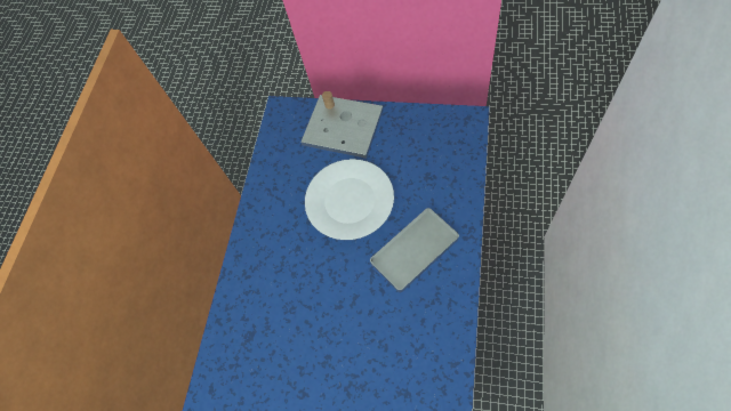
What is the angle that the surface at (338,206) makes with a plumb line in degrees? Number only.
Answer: 90
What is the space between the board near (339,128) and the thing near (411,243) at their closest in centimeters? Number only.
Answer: 18
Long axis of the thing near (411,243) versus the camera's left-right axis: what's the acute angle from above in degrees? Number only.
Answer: 42
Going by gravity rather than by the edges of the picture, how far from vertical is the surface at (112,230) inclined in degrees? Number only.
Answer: 0
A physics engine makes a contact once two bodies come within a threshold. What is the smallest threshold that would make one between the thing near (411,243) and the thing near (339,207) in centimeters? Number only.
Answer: 4
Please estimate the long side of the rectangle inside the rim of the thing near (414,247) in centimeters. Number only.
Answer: 16
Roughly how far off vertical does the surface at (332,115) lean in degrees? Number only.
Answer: 90
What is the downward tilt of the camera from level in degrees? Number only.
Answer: 63
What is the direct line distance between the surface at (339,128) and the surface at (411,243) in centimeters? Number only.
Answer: 31
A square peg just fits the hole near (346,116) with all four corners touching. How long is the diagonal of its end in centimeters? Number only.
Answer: 3
